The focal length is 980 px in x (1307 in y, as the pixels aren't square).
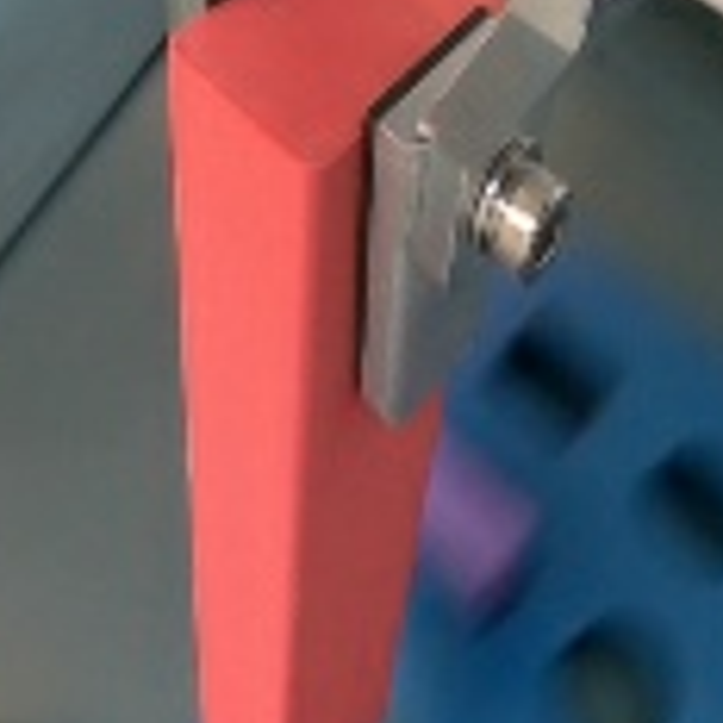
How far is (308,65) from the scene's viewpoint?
0.12m

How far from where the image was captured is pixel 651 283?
470 millimetres

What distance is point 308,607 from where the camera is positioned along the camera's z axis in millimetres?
168

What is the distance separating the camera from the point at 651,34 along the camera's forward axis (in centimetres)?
50.6

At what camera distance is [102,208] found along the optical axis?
20.66 inches

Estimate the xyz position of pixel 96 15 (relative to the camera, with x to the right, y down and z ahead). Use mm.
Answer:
(-144, -140, 529)

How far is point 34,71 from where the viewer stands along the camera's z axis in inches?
20.40

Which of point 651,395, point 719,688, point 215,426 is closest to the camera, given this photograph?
point 215,426

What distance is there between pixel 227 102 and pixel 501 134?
0.03 meters

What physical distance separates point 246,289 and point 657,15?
0.43 metres

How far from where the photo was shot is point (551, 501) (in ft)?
1.30

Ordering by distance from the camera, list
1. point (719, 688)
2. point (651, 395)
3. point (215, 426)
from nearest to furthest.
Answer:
point (215, 426), point (719, 688), point (651, 395)

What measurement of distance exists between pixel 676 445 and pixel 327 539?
0.886 feet

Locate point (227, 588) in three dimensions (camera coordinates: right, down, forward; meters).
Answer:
(-0.024, 0.031, 0.173)

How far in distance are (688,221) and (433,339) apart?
0.37 m

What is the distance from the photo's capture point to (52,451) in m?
0.49

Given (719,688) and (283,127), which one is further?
(719,688)

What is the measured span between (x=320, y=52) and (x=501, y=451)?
295 millimetres

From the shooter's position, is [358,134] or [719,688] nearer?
[358,134]

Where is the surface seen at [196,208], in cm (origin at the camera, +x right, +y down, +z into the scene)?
(-2.2, -1.5, 12.9)

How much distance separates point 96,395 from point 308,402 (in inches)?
15.02

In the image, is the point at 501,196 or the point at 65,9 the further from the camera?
the point at 65,9

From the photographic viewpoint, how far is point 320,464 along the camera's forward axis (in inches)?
5.77
